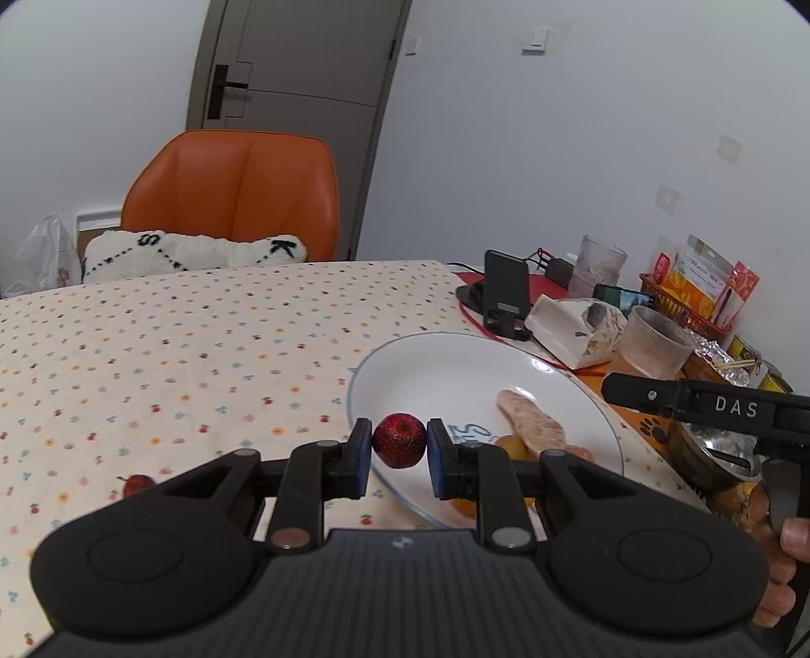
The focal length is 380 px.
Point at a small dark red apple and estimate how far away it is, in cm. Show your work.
Location: (398, 439)
Edge pixels: (399, 413), (399, 468)
Size in pixels = 468 - 413 = 55 px
Real size: about 2.2 cm
Distance from the camera = focal length * real size / size in pixels = 380 * 2.2 / 55 = 15.2 cm
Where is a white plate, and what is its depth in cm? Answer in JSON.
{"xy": [451, 378], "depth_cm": 31.3}
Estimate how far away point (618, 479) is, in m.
0.08
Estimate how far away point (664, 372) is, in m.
0.33
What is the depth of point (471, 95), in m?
1.08
